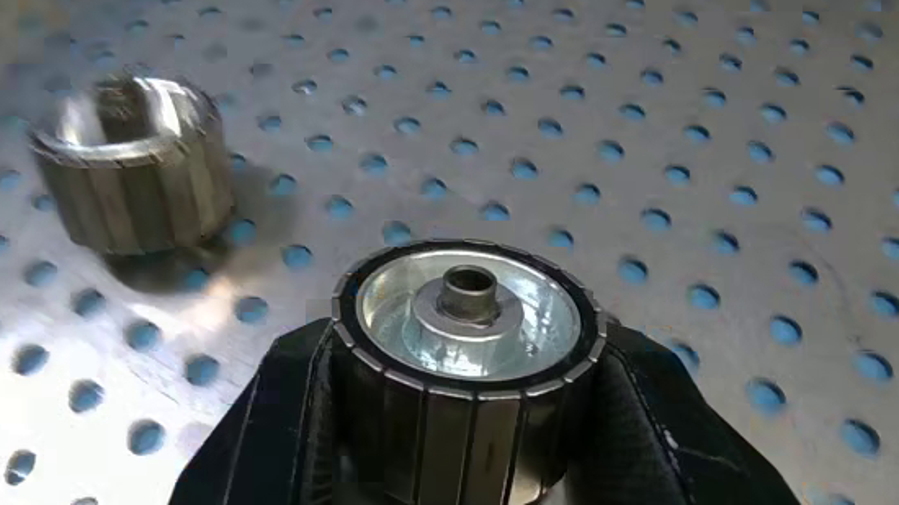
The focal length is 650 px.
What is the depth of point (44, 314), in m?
0.126
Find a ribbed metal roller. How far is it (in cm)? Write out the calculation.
Pixel: (469, 342)
Edge pixels: (337, 379), (589, 379)
Size in pixels = 589 - 337 = 252 px
True size: about 3.2 cm
Distance = focal length * true size / size in pixels = 650 * 3.2 / 252 = 8.3 cm
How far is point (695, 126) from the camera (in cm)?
15.2
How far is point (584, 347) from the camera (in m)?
0.084
